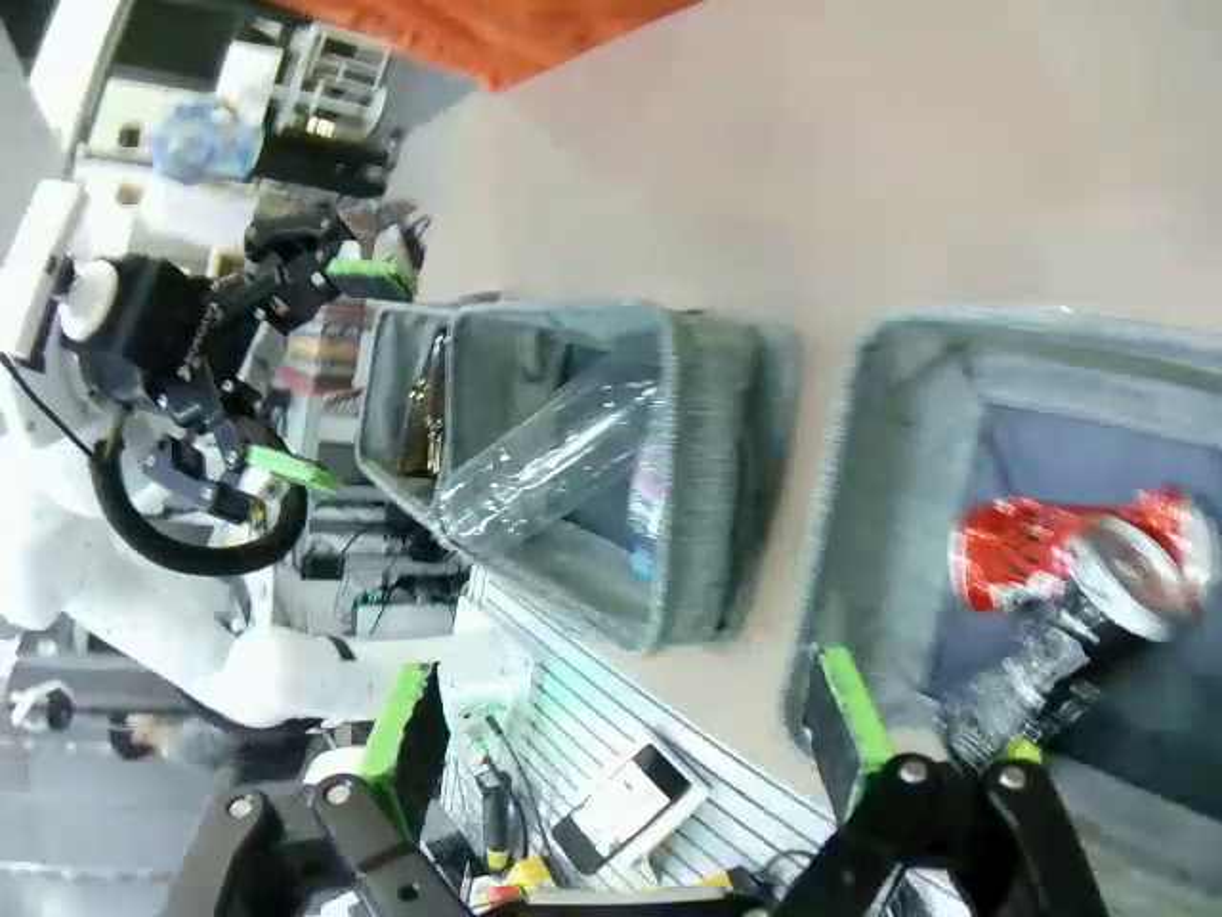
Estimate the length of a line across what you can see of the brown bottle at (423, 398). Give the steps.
Real size: about 14.9 cm
Edges: (418, 476), (427, 354)
Size in the image = sqrt((427 - 418)^2 + (476 - 354)^2) = 122 px
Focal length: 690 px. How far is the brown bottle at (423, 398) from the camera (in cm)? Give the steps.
Distance from the camera = focal length * real size / size in the image = 690 * 14.9 / 122 = 84.3 cm
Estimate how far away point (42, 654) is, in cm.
382.0
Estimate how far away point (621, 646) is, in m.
0.429
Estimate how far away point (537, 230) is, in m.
0.713
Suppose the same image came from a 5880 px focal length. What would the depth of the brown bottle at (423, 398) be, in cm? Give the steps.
Distance from the camera = focal length * real size / size in the image = 5880 * 14.9 / 122 = 718.1 cm
